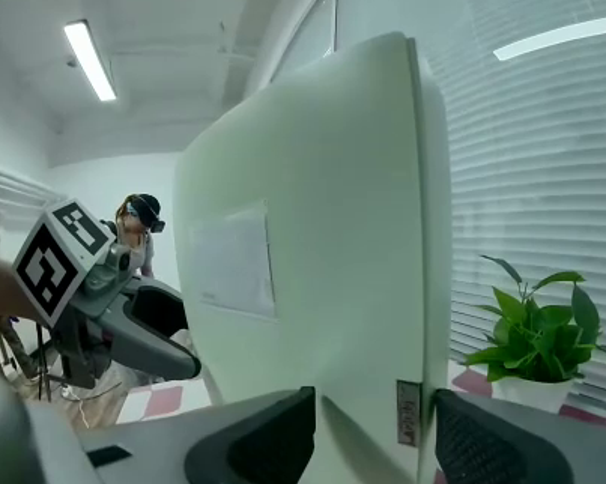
> Let me know the depth of the box at 324,271.
A) 0.106 m
B) 0.055 m
A
> Which is nearest the camera out of point 558,245 and point 262,111?
A) point 262,111
B) point 558,245
A
> please estimate depth for point 433,403
A) 0.022 m
B) 0.041 m
C) 0.146 m
D) 0.078 m
D
